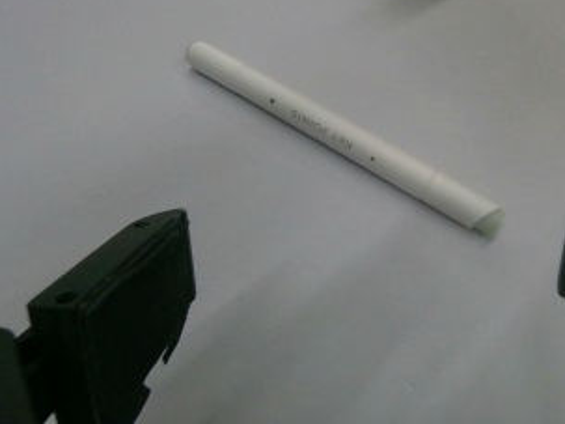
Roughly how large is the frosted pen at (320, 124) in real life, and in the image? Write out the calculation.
Actual size ≈ 14.5 cm
Edges: (187, 49), (499, 225)
Apparent size = √((499 - 187)² + (225 - 49)²) = 358 px
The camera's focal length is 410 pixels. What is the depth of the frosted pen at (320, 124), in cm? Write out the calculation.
Distance = focal length · actual size / apparent size = 410 · 14.5 / 358 = 16.6 cm
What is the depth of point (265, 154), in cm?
15.9
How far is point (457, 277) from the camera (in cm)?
13.9
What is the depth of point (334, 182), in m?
0.156
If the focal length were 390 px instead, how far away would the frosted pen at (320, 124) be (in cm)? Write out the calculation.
Distance = focal length · actual size / apparent size = 390 · 14.5 / 358 = 15.8 cm
